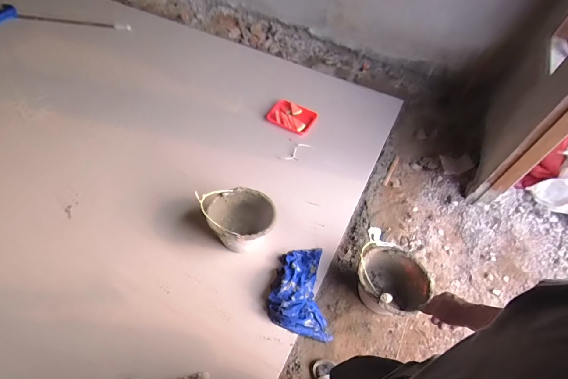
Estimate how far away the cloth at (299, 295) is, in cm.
134.2
